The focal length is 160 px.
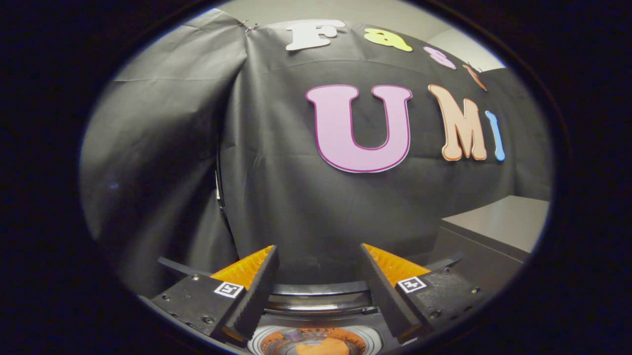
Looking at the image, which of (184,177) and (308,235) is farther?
(308,235)

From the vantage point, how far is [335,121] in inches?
14.52

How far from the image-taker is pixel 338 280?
384mm

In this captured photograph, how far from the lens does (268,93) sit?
1.206ft

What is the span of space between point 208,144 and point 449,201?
0.687 m

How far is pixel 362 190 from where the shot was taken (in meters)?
0.379

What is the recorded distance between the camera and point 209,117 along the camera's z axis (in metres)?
0.287

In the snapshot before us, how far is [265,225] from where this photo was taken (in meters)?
0.384

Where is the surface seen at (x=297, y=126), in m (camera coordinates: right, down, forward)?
(-0.057, -0.163, 0.377)

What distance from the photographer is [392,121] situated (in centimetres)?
35.8

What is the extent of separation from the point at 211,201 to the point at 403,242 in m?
0.521

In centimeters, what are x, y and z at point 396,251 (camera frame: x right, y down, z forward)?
(21.1, 21.7, 37.9)

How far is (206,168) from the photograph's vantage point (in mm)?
319

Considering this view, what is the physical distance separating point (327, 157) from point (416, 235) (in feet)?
1.150

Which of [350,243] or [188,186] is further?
[350,243]

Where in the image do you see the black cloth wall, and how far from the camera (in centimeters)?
(276,187), 38.4 centimeters

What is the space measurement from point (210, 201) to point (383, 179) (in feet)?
1.416
